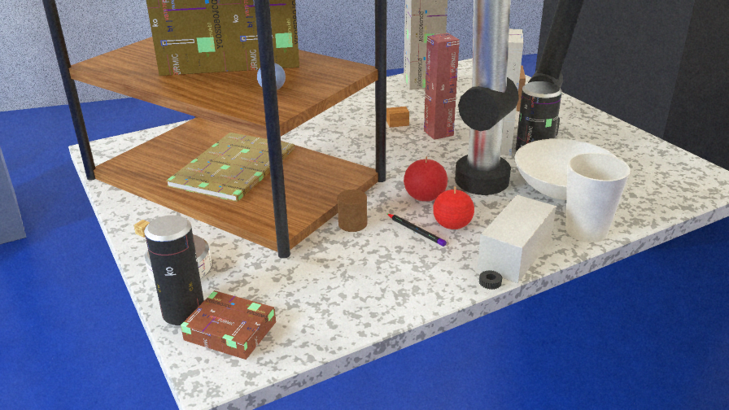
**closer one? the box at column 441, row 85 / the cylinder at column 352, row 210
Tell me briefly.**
Should be the cylinder.

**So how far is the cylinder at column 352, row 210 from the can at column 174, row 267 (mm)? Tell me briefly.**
Looks like 295 millimetres.

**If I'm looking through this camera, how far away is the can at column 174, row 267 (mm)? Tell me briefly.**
Maybe 813 millimetres.

